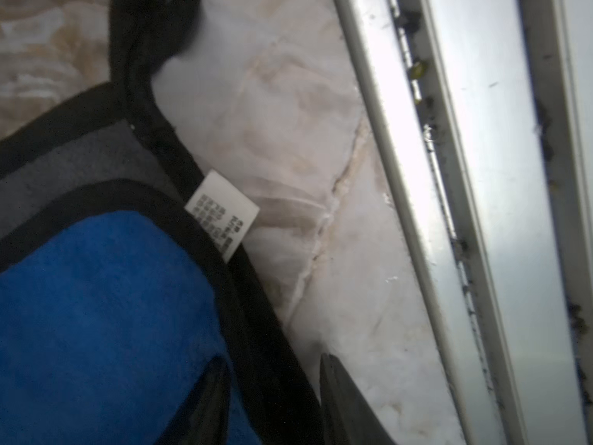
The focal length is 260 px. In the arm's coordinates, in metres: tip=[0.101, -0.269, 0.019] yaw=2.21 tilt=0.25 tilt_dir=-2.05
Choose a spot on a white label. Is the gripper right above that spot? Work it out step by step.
White label: at (221, 212)
Spot straight below the gripper: (279, 351)
Error right in the picture ≈ -0.020 m
Error up in the picture ≈ 0.054 m
Picture right, in the arm's axes = (cos(yaw), sin(yaw)) = (cos(2.21), sin(2.21)) = (-0.597, 0.803)
Picture up, in the arm's axes = (-sin(yaw), cos(yaw)) = (-0.803, -0.597)
Move = error right × picture right + error up × picture up = -0.020 × (-0.597, 0.803) + 0.054 × (-0.803, -0.597) = (-0.031, -0.048) m
New position = tip + move = (0.101, -0.269) + (-0.031, -0.048) = (0.070, -0.317) m
Distance to move = √((-0.031)² + (-0.048)²) = 0.057 m
Lined up (within 0.02 m)? 0.057 ≥ 0.02, so no
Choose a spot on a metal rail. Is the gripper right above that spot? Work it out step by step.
Metal rail: at (472, 181)
Spot straight below the gripper: (279, 351)
Error right in the picture ≈ 0.060 m
Error up in the picture ≈ 0.064 m
Picture right, in the arm's axes = (cos(yaw), sin(yaw)) = (cos(2.21), sin(2.21)) = (-0.597, 0.803)
Picture up, in the arm's axes = (-sin(yaw), cos(yaw)) = (-0.803, -0.597)
Move = error right × picture right + error up × picture up = 0.060 × (-0.597, 0.803) + 0.064 × (-0.803, -0.597) = (-0.087, 0.010) m
New position = tip + move = (0.101, -0.269) + (-0.087, 0.010) = (0.014, -0.259) m
Distance to move = √((-0.087)² + 0.010²) = 0.088 m
Lined up (within 0.02 m)? 0.088 ≥ 0.02, so no
